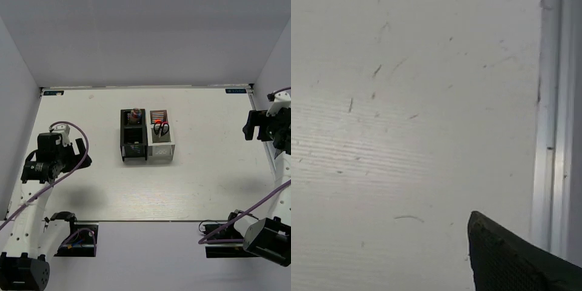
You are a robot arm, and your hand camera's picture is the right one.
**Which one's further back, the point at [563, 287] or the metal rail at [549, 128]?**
the metal rail at [549, 128]

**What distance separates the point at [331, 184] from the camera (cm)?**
37.7 cm from the camera.

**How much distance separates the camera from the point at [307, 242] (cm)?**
Around 36.3 cm.

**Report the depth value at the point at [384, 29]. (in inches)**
It's about 16.3 in away.

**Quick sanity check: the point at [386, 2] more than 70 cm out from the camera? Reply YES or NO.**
NO.

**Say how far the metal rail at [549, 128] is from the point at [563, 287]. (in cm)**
35.4 cm

